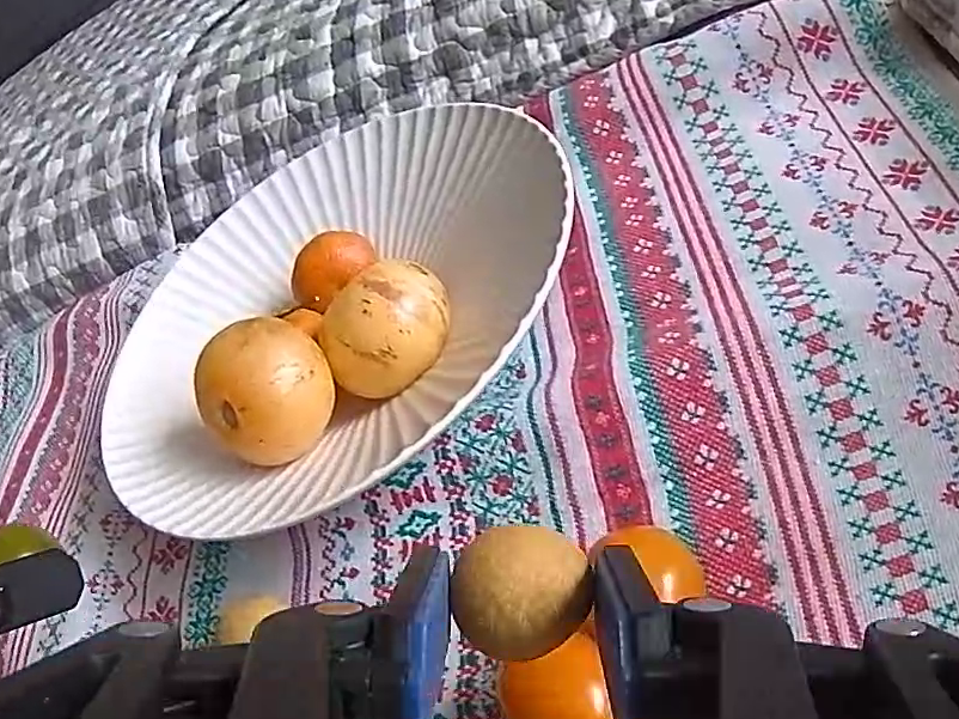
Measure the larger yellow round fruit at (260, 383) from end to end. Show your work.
Real size ~ 5.0 cm
Edges: (216, 334), (313, 443)
Apparent size = sqrt((313 - 216)**2 + (443 - 334)**2) = 146 px
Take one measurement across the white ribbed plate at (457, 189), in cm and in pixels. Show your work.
Real size ~ 20.6 cm
Edges: (117, 494), (555, 143)
Apparent size = sqrt((555 - 117)**2 + (494 - 143)**2) = 561 px
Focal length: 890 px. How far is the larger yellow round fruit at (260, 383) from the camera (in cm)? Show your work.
Depth = focal length * real size / apparent size = 890 * 5.0 / 146 = 30.5 cm
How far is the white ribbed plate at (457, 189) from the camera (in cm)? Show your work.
Depth = focal length * real size / apparent size = 890 * 20.6 / 561 = 32.7 cm
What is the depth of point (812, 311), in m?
0.257
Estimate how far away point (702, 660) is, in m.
0.097
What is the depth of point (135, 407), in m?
0.343
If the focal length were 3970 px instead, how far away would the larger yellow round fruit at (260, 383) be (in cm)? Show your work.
Depth = focal length * real size / apparent size = 3970 * 5.0 / 146 = 136.0 cm
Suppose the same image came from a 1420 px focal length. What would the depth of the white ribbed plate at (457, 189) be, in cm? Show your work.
Depth = focal length * real size / apparent size = 1420 * 20.6 / 561 = 52.1 cm
